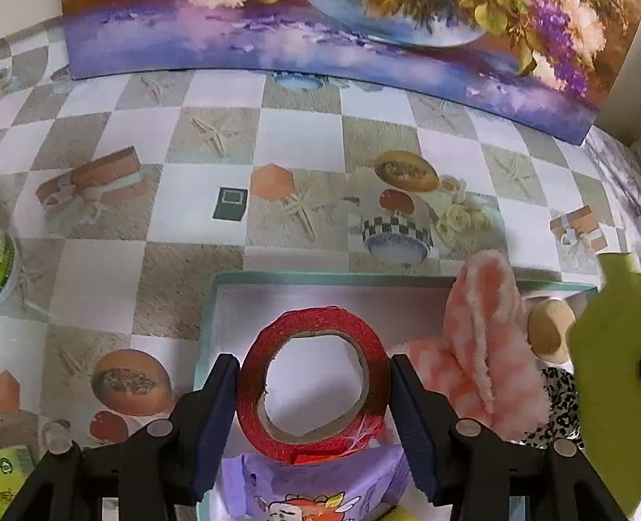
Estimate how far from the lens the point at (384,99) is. 284 mm.
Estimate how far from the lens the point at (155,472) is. 58 mm.
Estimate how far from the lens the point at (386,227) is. 231 mm.
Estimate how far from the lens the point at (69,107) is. 235 mm.
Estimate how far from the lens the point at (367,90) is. 286 mm.
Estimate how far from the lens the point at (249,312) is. 191 mm.
